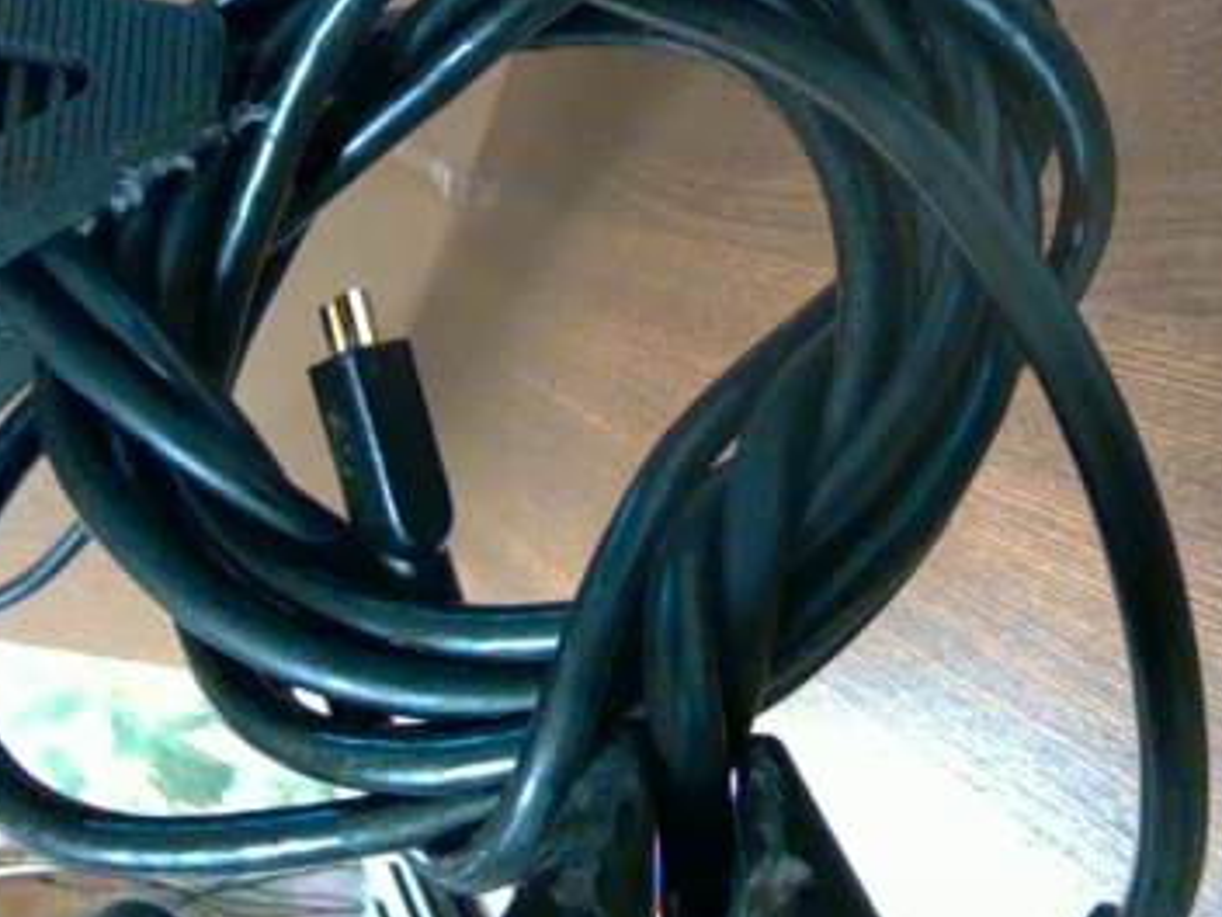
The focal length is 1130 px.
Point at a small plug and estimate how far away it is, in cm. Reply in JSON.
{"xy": [369, 397], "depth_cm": 12.4}
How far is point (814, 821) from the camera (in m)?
0.08
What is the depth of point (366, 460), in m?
0.12
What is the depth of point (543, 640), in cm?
11.2
